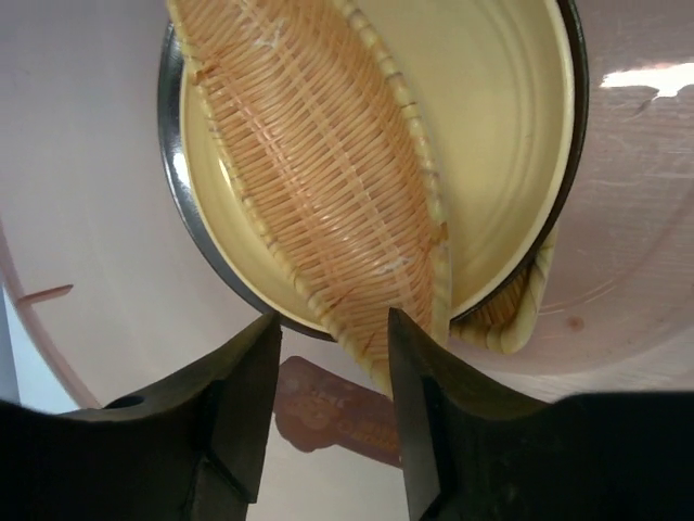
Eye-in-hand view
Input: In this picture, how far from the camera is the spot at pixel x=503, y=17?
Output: 0.167 meters
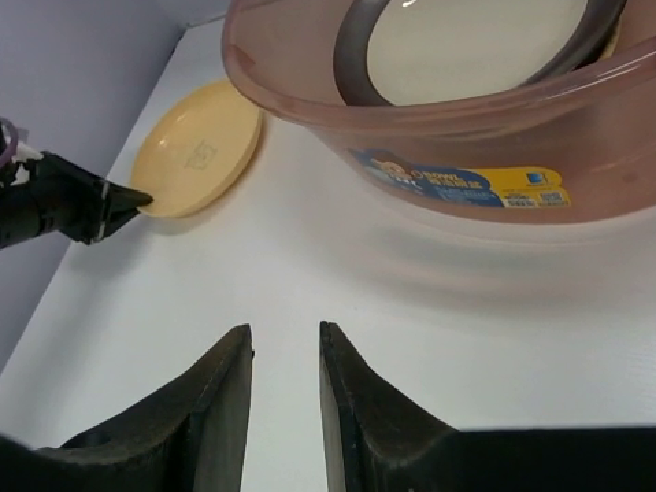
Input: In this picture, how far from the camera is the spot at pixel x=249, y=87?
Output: 0.368 meters
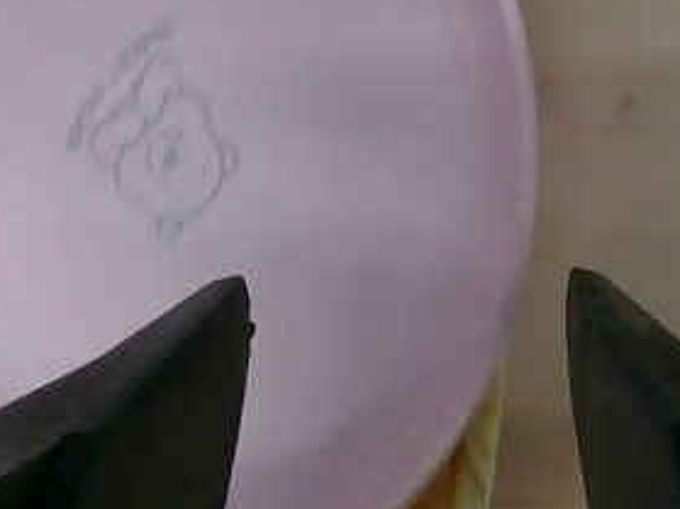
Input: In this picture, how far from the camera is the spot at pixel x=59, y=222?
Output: 0.225 meters
